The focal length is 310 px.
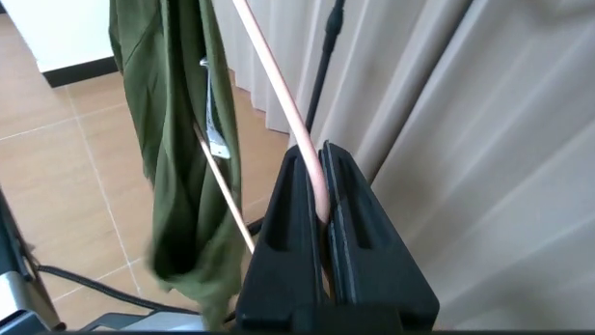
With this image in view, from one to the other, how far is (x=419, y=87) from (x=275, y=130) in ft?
2.517

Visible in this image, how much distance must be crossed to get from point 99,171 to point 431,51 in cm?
130.2

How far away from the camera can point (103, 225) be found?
3.814ft

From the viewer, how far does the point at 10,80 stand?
1523mm

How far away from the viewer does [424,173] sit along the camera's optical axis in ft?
2.823

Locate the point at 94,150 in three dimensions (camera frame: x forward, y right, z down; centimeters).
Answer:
(134.4, -88.8, -7.6)

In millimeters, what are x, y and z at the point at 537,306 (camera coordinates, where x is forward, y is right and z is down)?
(802, 614, 355)

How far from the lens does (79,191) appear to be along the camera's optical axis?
4.041 feet

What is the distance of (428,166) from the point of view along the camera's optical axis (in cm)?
83.5

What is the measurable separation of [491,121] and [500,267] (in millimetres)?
439

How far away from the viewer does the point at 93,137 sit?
137.9cm

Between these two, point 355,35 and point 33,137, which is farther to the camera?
point 33,137

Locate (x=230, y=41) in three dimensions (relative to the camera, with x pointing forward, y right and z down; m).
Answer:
(1.295, -0.277, -0.522)

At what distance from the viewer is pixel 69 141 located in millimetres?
1355

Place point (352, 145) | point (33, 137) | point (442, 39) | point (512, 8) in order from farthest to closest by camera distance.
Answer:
1. point (33, 137)
2. point (352, 145)
3. point (442, 39)
4. point (512, 8)

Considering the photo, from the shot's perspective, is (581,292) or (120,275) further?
(120,275)

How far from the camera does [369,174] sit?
41.86 inches

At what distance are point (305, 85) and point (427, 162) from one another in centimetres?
45.6

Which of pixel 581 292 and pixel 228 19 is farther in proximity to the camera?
pixel 228 19

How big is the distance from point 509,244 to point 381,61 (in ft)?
1.891

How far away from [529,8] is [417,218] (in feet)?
2.219

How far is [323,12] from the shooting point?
815 mm

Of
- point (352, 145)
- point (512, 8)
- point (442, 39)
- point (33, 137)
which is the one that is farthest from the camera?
point (33, 137)
